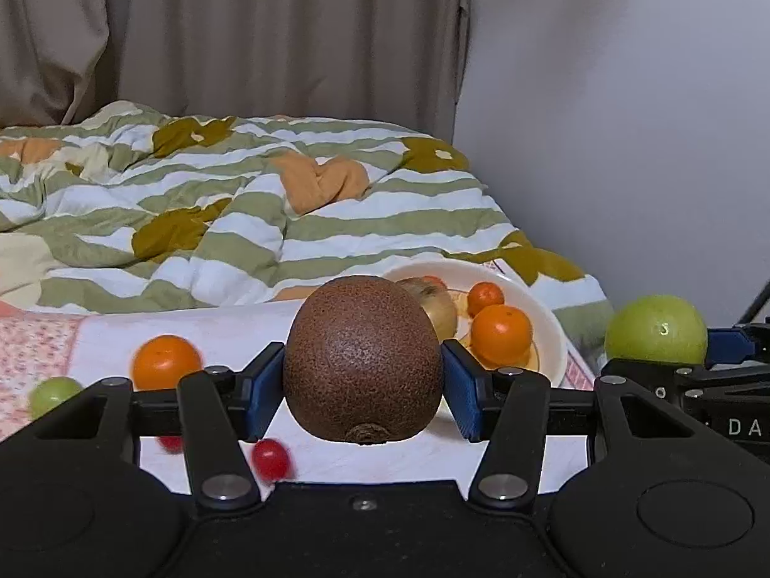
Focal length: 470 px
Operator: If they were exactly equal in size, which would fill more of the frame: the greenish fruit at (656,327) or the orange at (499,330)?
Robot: the greenish fruit
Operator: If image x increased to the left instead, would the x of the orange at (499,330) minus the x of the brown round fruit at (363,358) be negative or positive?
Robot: negative
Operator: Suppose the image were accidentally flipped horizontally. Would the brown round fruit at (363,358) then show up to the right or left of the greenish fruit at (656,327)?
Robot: right
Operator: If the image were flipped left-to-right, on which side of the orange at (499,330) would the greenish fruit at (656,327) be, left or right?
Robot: left
